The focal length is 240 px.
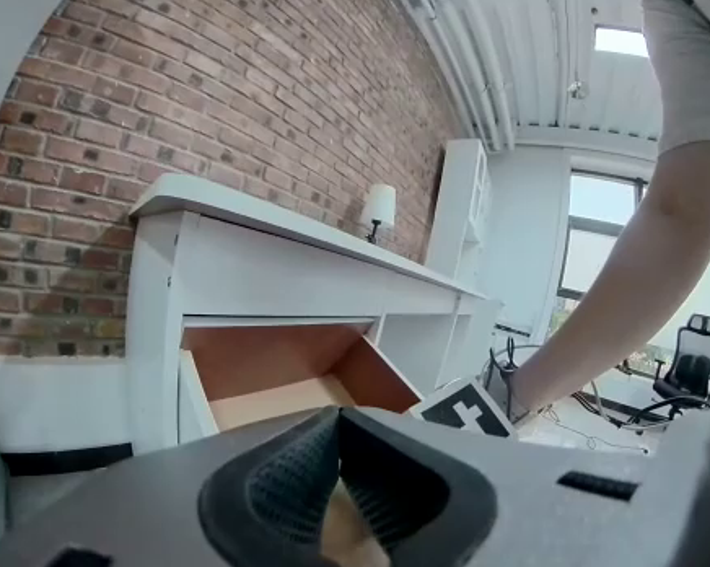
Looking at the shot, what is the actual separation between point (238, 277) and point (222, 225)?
0.046 meters

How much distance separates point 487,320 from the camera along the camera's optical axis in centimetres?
147.2

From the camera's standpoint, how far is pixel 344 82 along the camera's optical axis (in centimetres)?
90.3

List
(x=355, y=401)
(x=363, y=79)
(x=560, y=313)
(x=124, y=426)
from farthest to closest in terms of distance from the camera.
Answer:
(x=560, y=313) → (x=363, y=79) → (x=124, y=426) → (x=355, y=401)

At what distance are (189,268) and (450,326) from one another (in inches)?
31.89

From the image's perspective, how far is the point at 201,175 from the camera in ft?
1.906

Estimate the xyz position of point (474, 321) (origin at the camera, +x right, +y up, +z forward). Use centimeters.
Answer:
(76.9, -24.2, 150.0)

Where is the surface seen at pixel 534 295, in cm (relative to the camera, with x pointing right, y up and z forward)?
(195.1, -12.3, 237.6)

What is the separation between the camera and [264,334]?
0.245m

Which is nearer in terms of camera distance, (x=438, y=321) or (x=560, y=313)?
(x=438, y=321)

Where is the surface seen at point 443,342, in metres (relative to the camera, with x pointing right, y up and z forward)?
(0.308, -0.204, 0.819)

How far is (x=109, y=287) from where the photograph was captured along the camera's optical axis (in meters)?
0.446

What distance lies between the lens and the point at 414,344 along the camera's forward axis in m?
0.877

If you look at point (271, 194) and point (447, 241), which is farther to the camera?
point (447, 241)

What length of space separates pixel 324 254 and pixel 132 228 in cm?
56.8

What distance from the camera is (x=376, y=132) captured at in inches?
45.40

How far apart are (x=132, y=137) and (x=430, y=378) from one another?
1148 millimetres

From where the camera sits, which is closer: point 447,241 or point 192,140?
point 192,140

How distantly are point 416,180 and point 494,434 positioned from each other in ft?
5.501

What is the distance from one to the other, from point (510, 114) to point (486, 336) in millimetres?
2610

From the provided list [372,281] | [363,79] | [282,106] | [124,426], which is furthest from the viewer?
[363,79]

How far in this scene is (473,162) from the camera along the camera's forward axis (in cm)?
164.4

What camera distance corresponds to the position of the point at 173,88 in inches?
17.61
